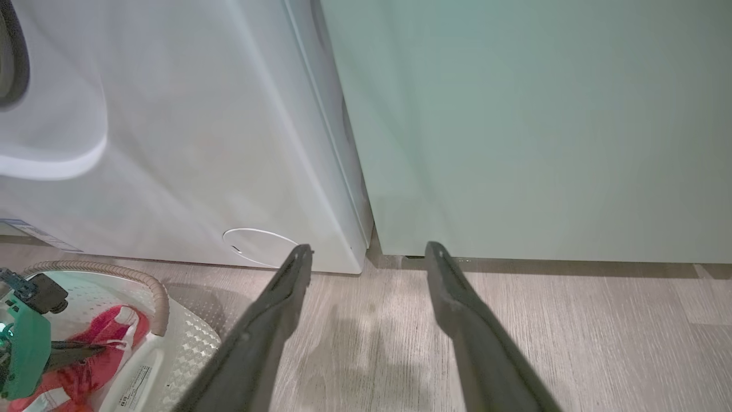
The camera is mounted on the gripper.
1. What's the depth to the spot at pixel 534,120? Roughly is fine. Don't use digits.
six inches
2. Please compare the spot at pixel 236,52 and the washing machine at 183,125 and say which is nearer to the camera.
the spot at pixel 236,52
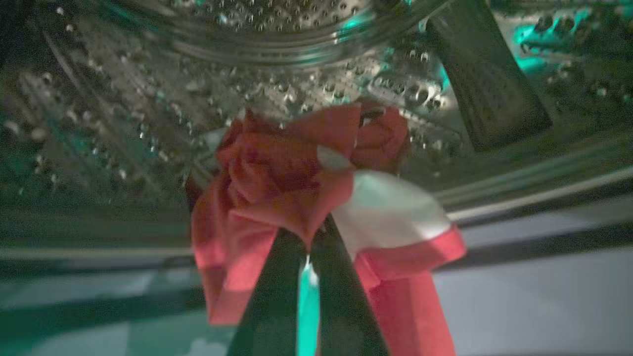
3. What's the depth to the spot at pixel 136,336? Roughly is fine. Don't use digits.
five inches
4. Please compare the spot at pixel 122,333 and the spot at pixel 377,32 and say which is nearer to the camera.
the spot at pixel 122,333
